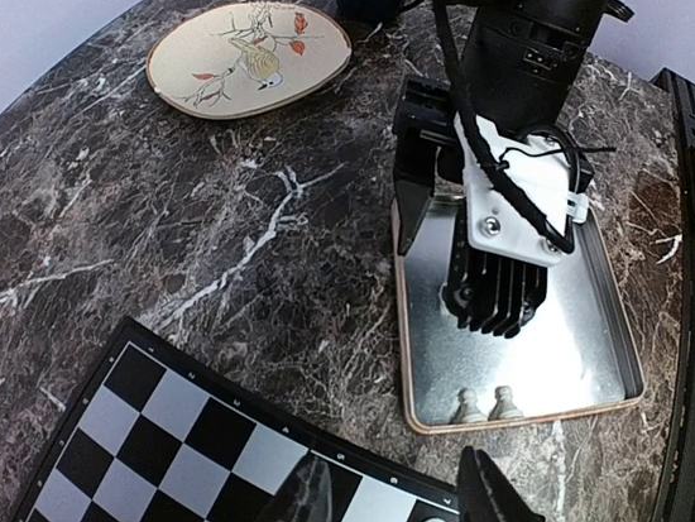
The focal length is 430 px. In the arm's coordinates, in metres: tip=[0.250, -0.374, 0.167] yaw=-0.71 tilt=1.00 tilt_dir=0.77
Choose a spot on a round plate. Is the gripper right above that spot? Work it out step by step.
Round plate: pixel (241, 60)
Going straight down, the gripper lands at: (357, 484)
Gap right in the image ~ -0.123 m
Gap up in the image ~ 0.355 m
Image right, in the arm's axes = (cos(yaw), sin(yaw)) = (cos(-0.71), sin(-0.71)) = (0.758, -0.652)
Image up, in the arm's axes = (-sin(yaw), cos(yaw)) = (0.652, 0.758)
Move = gap right * image right + gap up * image up = -0.123 * (0.758, -0.652) + 0.355 * (0.652, 0.758) = (0.138, 0.349) m
Goal = tip + move = (0.250, -0.374) + (0.138, 0.349) = (0.388, -0.025) m
Length of the move = sqrt(0.138**2 + 0.349**2) = 0.375 m
Lined up (within 0.02 m)? 0.375 >= 0.02, so no
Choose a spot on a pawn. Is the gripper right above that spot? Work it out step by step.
Pawn: pixel (506, 410)
Going straight down, the gripper lands at: (357, 484)
Gap right in the image ~ 0.093 m
Gap up in the image ~ 0.043 m
Image right, in the arm's axes = (cos(yaw), sin(yaw)) = (cos(-0.71), sin(-0.71)) = (0.758, -0.652)
Image up, in the arm's axes = (-sin(yaw), cos(yaw)) = (0.652, 0.758)
Move = gap right * image right + gap up * image up = 0.093 * (0.758, -0.652) + 0.043 * (0.652, 0.758) = (0.099, -0.028) m
Goal = tip + move = (0.250, -0.374) + (0.099, -0.028) = (0.349, -0.402) m
Length of the move = sqrt(0.099**2 + (-0.028)**2) = 0.103 m
Lined up (within 0.02 m)? 0.103 >= 0.02, so no
